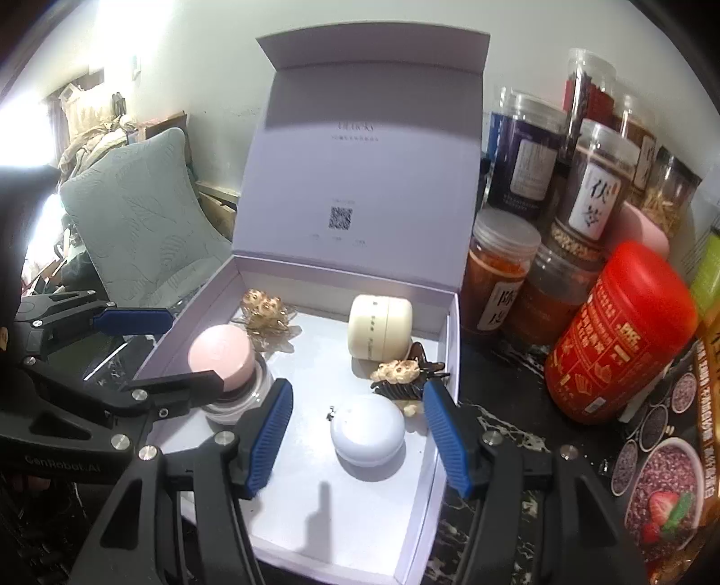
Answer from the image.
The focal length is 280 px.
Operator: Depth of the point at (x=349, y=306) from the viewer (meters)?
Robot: 0.265 meters
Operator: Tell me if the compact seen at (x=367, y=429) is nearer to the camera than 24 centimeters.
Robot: Yes
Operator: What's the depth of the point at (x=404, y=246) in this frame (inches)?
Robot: 8.9 inches
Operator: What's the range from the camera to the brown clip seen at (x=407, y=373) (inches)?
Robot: 6.8 inches
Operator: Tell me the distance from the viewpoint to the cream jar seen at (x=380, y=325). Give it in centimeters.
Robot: 20.4 centimeters
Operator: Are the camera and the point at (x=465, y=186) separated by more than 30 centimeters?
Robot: No
